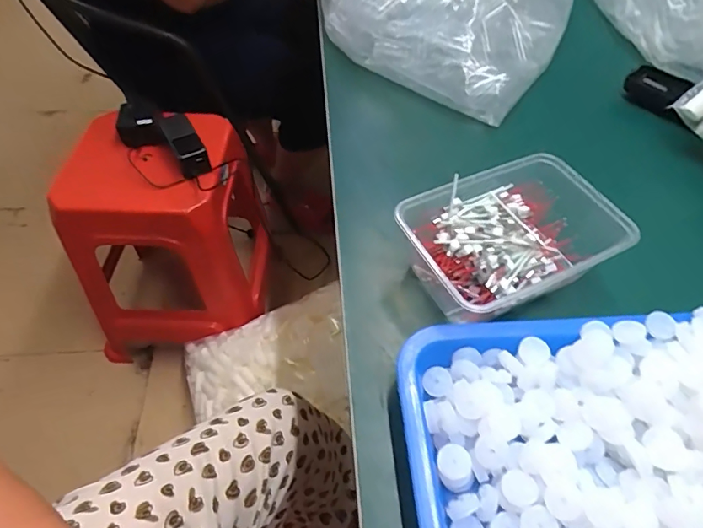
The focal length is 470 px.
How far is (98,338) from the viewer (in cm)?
123.6

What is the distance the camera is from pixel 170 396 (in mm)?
1127

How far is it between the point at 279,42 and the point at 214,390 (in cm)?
76.8

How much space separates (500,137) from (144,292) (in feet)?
3.97

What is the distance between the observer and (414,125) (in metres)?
0.59

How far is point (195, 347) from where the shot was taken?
1047 millimetres

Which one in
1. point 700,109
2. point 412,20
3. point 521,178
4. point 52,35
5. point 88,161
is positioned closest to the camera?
point 521,178

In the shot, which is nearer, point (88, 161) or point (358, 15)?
point (358, 15)

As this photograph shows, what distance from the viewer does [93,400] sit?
115.2 cm

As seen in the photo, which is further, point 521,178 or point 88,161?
point 88,161

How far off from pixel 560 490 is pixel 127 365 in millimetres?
1144

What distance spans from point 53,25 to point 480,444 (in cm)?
124.9

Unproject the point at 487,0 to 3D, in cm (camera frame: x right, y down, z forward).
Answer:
(17.4, -33.6, 60.6)

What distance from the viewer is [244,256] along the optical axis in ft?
5.02

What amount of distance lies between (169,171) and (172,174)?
1.7cm

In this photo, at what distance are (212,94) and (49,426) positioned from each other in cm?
89.7

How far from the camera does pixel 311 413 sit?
0.65m

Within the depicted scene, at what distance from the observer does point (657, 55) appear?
0.65 meters

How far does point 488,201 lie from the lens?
41.8 cm

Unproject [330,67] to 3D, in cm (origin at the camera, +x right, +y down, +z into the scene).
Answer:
(-2.9, -27.3, 65.9)

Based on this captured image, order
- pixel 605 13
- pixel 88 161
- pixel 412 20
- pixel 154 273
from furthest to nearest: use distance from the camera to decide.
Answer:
pixel 154 273
pixel 88 161
pixel 605 13
pixel 412 20

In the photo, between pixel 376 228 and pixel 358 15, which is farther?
pixel 358 15

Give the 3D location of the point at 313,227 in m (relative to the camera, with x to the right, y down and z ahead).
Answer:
(-0.118, -0.115, 1.493)
